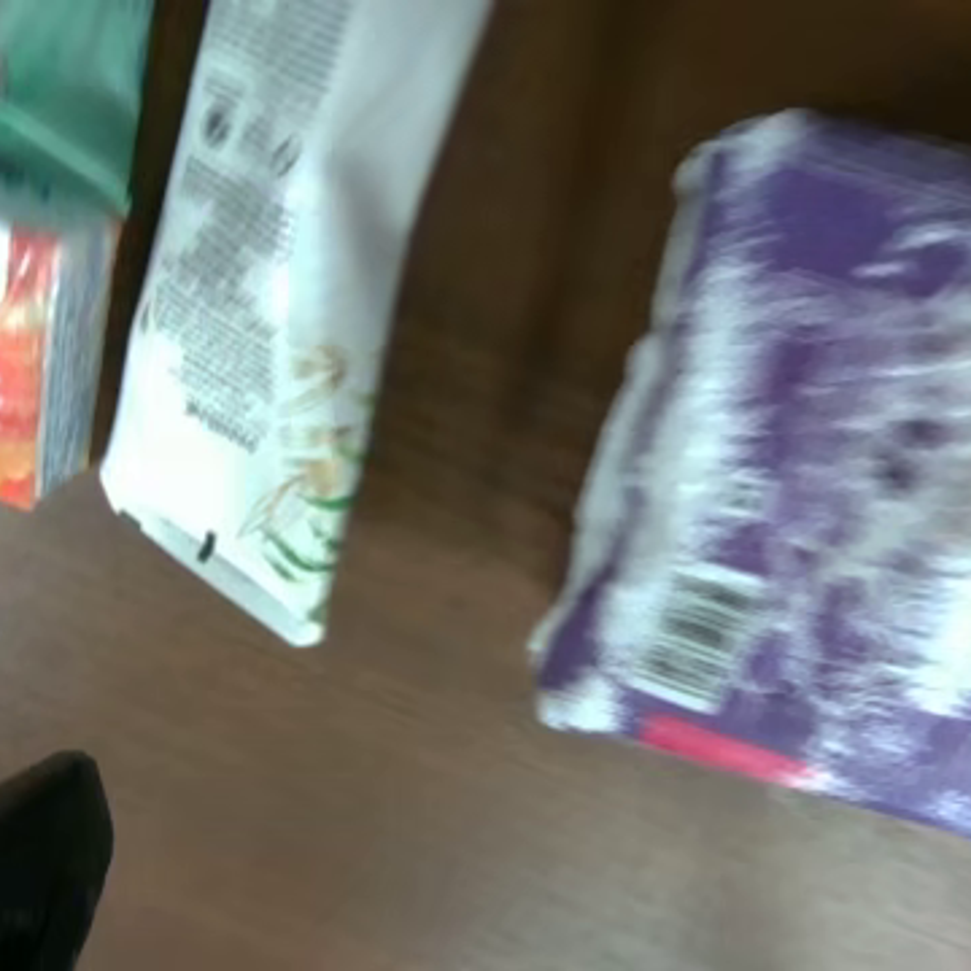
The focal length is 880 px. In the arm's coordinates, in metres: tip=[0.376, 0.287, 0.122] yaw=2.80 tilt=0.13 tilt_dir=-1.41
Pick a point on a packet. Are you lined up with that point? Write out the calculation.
Packet: pixel (327, 76)
Spot straight below the gripper: (575, 464)
Gap right in the picture: about -0.041 m
Gap up in the picture: about 0.082 m
Picture right, in the arm's axes = (cos(yaw), sin(yaw)) = (cos(2.80), sin(2.80)) = (-0.942, 0.335)
Picture up, in the arm's axes = (-sin(yaw), cos(yaw)) = (-0.335, -0.942)
Move = gap right * picture right + gap up * picture up = -0.041 * (-0.942, 0.335) + 0.082 * (-0.335, -0.942) = (0.011, -0.091) m
New position = tip + move = (0.376, 0.287) + (0.011, -0.091) = (0.387, 0.196) m
Distance to move = sqrt(0.011^2 + (-0.091)^2) = 0.092 m
Lined up (within 0.02 m)? 0.092 >= 0.02, so no
